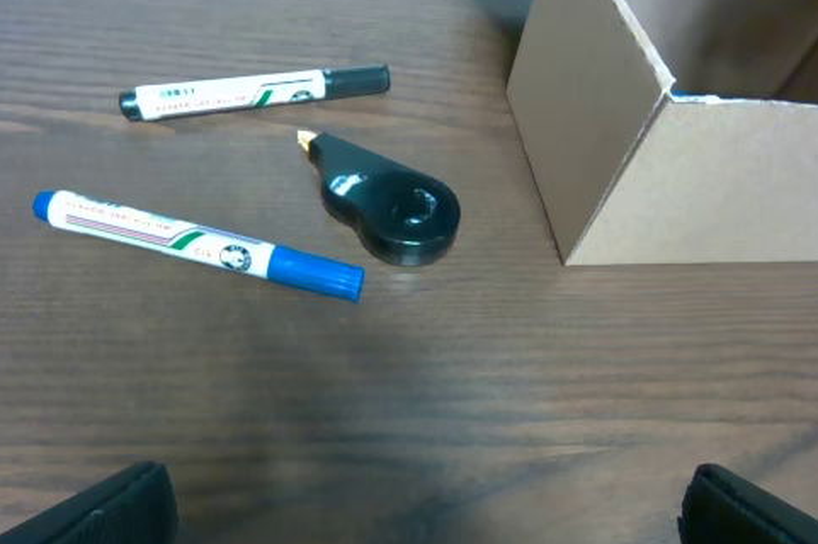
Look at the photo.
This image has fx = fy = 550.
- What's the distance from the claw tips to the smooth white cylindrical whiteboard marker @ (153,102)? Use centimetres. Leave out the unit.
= 25.3
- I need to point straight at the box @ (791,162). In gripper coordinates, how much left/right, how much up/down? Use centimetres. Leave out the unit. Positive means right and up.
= [+14.6, +2.6]
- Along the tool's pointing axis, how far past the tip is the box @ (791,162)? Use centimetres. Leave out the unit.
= 14.7
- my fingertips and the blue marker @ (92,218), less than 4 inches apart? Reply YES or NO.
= NO
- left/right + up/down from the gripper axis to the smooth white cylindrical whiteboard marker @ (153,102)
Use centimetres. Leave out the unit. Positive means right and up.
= [-13.2, +4.0]
